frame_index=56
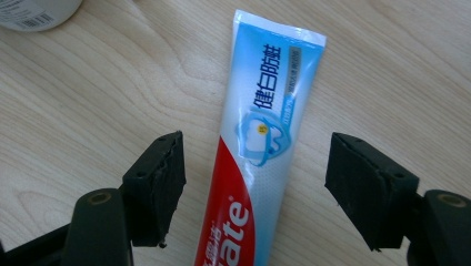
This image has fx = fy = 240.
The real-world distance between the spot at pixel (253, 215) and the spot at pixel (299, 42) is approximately 0.105 m.
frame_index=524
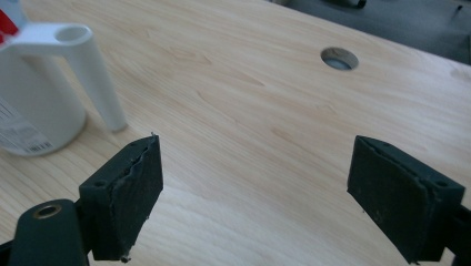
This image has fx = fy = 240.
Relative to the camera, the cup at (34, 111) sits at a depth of 0.180 m.
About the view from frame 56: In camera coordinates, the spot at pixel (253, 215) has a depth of 0.121 m.
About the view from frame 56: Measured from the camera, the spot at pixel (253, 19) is 0.145 m away.
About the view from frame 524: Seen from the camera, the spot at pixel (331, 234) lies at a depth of 0.185 m.
